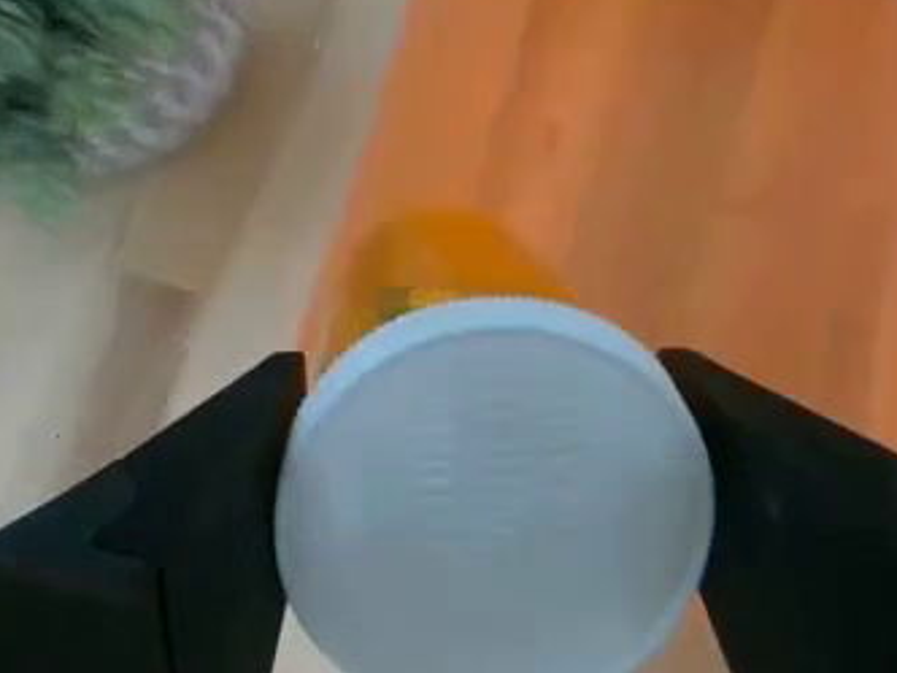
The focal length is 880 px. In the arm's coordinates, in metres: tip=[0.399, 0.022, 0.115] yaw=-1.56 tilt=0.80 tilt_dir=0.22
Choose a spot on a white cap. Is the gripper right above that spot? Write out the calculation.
White cap: at (493, 520)
Going straight down, the gripper lands at: (493, 397)
Error right in the image ≈ 0.002 m
Error up in the image ≈ -0.017 m
Image right, in the arm's axes = (cos(yaw), sin(yaw)) = (cos(-1.56), sin(-1.56)) = (0.011, -1.000)
Image up, in the arm's axes = (-sin(yaw), cos(yaw)) = (1.000, 0.011)
Move = error right × image right + error up × image up = 0.002 × (0.011, -1.000) + (-0.017) × (1.000, 0.011) = (-0.017, -0.002) m
Target = tip + move = (0.399, 0.022) + (-0.017, -0.002) = (0.382, 0.020) m
Distance to move = √((-0.017)² + (-0.002)²) = 0.017 m
Lined up (within 0.02 m)? 0.017 < 0.02, so yes
